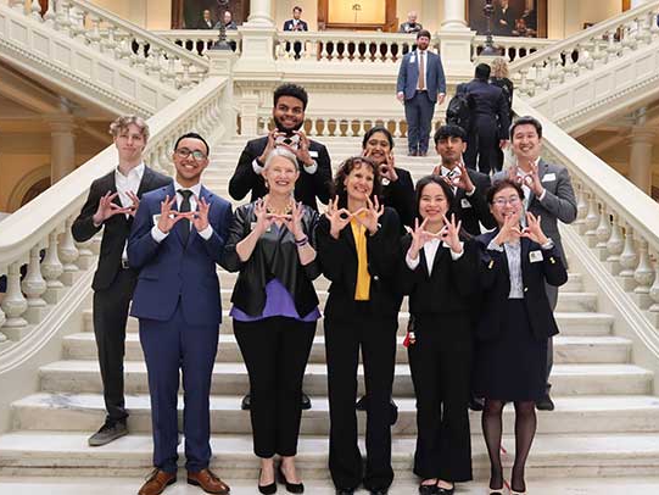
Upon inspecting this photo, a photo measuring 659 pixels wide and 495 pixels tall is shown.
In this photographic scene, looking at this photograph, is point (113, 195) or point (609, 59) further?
point (609, 59)

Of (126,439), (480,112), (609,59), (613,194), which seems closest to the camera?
(126,439)

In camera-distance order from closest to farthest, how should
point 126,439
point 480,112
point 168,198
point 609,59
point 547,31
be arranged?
1. point 168,198
2. point 126,439
3. point 480,112
4. point 609,59
5. point 547,31

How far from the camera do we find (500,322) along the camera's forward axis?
10.5 ft

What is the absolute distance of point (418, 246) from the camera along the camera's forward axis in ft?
10.1

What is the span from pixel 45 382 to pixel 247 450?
4.89 ft

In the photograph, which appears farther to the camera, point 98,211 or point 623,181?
point 623,181

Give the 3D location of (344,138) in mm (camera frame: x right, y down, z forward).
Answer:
(223, -1661, 9539)

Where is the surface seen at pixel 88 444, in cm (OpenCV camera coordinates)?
(-139, 113, 361)

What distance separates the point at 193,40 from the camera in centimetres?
1230

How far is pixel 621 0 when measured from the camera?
16.6 meters

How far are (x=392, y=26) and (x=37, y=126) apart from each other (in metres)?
9.21

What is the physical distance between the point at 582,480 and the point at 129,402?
2.73m

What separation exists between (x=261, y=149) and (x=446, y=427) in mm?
1896

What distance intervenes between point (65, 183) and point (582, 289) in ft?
13.8

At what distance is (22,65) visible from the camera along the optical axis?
9683 mm

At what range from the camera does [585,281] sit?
17.1 feet

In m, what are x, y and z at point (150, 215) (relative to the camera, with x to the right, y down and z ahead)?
(-0.93, -0.17, 3.24)

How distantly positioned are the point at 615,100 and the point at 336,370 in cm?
884

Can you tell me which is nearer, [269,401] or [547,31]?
[269,401]

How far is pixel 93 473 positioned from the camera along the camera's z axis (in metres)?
3.50

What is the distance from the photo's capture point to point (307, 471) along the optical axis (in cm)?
352

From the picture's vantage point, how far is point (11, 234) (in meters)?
3.83
